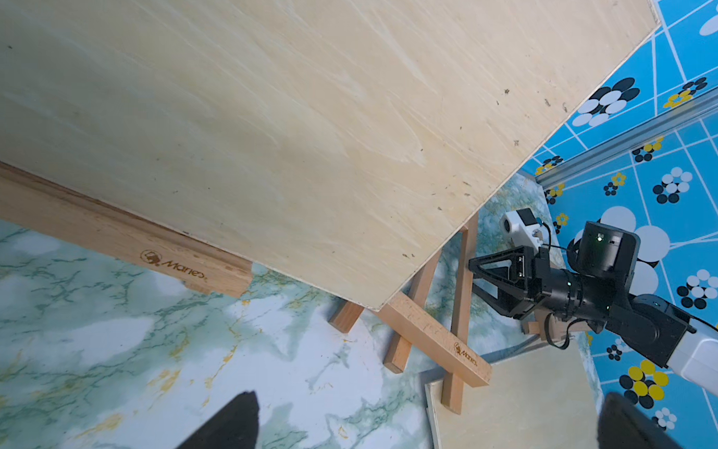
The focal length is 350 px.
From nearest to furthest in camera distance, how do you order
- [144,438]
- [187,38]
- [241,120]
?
1. [187,38]
2. [241,120]
3. [144,438]

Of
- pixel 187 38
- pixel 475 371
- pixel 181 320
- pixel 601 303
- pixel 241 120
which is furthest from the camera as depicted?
pixel 601 303

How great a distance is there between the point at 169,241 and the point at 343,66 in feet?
0.47

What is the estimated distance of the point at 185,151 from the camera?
8.53 inches

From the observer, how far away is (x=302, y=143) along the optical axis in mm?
219

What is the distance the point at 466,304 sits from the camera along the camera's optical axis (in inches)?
17.28

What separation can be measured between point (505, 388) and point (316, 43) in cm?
48.4

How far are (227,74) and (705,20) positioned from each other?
2.305 ft

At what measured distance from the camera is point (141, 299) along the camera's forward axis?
0.27 m

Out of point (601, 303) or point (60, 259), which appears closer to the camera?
point (60, 259)

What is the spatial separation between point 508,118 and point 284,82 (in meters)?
0.14

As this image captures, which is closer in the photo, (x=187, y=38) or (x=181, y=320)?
(x=187, y=38)

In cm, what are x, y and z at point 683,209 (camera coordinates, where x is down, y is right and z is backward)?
(-3.0, 71.4, -65.4)

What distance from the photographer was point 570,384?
59.9cm

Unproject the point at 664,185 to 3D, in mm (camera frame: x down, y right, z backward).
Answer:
(-83, 699, -687)

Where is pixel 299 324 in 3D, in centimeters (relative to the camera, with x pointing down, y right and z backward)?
(8.4, -4.9, -33.6)

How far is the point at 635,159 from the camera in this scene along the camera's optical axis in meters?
0.74

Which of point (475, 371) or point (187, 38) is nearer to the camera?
point (187, 38)

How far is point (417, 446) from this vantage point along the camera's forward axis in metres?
0.36

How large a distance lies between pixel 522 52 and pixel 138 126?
21.9 centimetres

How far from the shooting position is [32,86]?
19.4cm

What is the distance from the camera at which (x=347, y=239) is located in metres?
0.27

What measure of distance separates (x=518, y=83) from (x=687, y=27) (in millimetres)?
535
